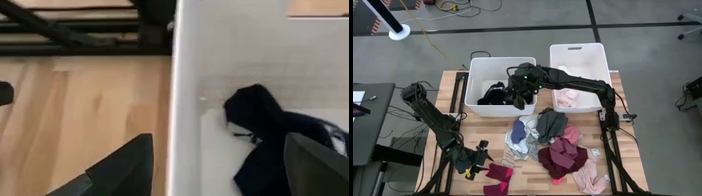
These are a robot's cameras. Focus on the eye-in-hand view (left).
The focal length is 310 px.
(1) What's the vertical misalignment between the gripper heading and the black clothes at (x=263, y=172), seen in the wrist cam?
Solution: Just 15.7 cm down.
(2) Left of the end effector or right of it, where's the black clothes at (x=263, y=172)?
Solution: Right, judging by the image.
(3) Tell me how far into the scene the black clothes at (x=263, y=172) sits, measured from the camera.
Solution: Close to 36.4 cm.
